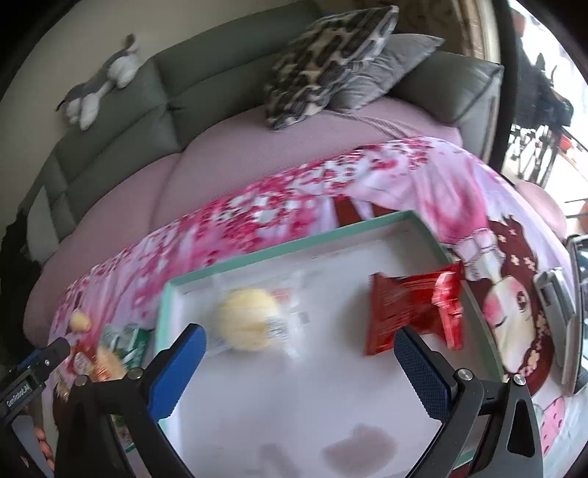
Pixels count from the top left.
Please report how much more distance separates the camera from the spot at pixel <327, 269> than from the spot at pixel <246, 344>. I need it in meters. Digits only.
0.048
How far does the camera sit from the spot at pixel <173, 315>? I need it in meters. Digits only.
0.230
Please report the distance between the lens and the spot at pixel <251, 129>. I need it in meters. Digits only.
0.496
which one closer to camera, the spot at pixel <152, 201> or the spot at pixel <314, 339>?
spot at pixel <314, 339>
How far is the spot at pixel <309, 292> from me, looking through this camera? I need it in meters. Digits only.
0.216
